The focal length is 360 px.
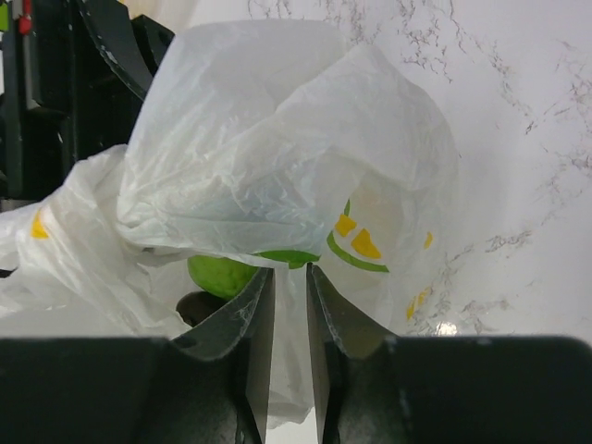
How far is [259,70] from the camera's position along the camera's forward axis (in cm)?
12.6

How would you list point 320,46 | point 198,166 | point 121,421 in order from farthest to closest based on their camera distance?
point 320,46, point 198,166, point 121,421

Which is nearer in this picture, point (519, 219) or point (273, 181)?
point (273, 181)

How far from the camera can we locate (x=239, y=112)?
0.115 m

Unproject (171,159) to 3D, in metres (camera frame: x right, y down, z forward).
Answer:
(-0.038, -0.020, 0.112)

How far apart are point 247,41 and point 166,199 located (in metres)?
0.065

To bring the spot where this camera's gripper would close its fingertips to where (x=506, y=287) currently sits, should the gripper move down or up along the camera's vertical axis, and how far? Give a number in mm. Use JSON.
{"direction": "down", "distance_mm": 36}

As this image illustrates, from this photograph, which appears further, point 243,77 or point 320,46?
point 320,46

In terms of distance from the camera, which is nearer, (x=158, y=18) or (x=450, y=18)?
(x=450, y=18)

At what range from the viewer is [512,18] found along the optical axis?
349 millimetres

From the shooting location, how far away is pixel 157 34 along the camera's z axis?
0.167m

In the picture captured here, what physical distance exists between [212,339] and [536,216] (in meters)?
0.334

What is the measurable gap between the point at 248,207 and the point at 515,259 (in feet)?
0.955

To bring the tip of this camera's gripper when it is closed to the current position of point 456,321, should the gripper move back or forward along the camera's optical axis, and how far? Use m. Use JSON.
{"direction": "forward", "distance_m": 0.171}

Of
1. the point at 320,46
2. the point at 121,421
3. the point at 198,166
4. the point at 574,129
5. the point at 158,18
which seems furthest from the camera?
the point at 158,18

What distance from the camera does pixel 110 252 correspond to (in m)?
0.121

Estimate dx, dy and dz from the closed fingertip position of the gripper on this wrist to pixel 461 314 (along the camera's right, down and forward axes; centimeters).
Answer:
(15.1, 6.0, 17.1)

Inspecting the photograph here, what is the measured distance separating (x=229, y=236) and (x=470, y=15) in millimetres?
380

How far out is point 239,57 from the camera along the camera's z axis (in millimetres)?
124

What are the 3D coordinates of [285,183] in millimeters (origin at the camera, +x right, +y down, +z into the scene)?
(-3, -13, 117)

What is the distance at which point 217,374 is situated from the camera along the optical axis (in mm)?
44

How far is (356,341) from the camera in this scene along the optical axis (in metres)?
0.075

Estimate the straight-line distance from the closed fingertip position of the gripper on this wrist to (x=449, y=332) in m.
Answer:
0.235

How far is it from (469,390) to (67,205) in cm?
12.4

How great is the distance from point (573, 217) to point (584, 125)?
0.275 ft

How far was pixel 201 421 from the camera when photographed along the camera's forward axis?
4.5 cm

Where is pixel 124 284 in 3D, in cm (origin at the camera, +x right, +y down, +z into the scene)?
(-6.0, 2.2, 12.7)
